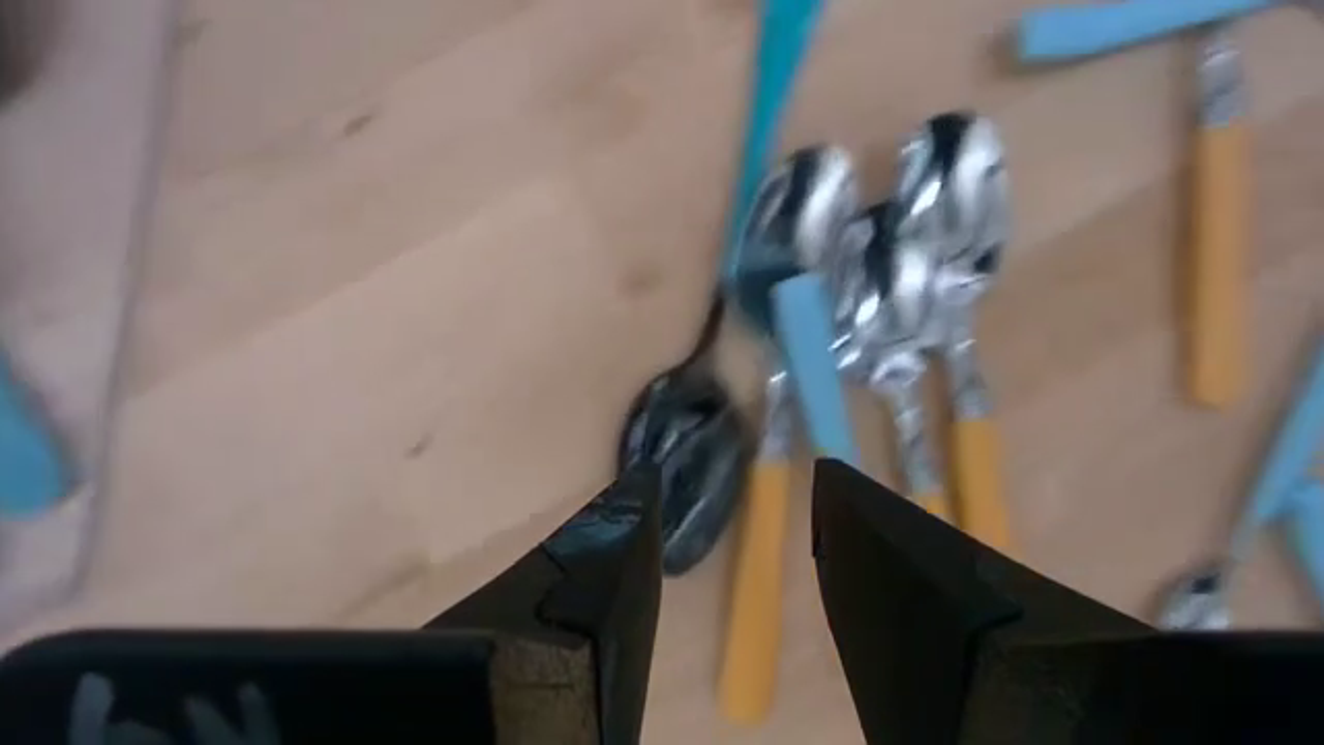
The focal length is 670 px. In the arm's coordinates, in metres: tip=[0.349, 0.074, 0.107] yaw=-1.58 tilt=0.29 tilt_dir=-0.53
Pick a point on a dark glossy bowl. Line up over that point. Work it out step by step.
Dark glossy bowl: at (683, 448)
Where the gripper would land: (653, 408)
Error right in the picture: about 0.009 m
Error up in the picture: about -0.012 m
Picture right, in the arm's axes = (cos(yaw), sin(yaw)) = (cos(-1.58), sin(-1.58)) = (-0.009, -1.000)
Picture up, in the arm's axes = (-sin(yaw), cos(yaw)) = (1.000, -0.009)
Move = error right * picture right + error up * picture up = 0.009 * (-0.009, -1.000) + (-0.012) * (1.000, -0.009) = (-0.012, -0.009) m
Goal = tip + move = (0.349, 0.074) + (-0.012, -0.009) = (0.337, 0.065) m
Distance to move = sqrt((-0.012)^2 + (-0.009)^2) = 0.015 m
Lined up before the move (within 0.02 m)? 0.015 < 0.02, so yes
